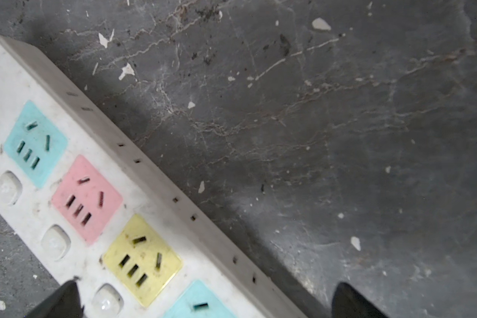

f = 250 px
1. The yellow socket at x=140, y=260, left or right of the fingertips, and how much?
35 mm to the left
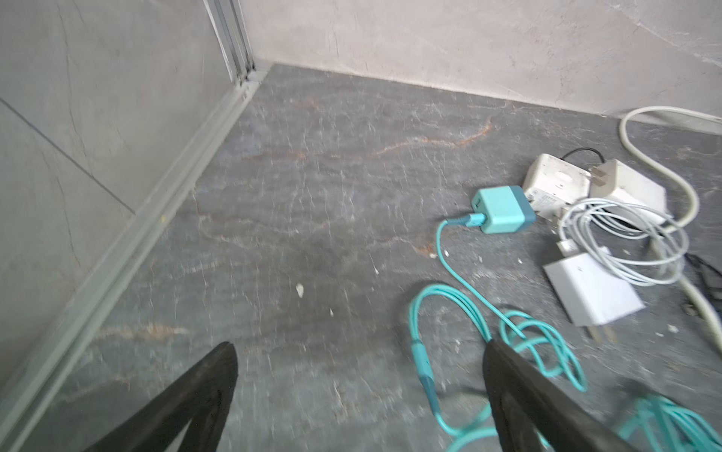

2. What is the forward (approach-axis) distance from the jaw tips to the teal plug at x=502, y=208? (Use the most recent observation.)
165 mm
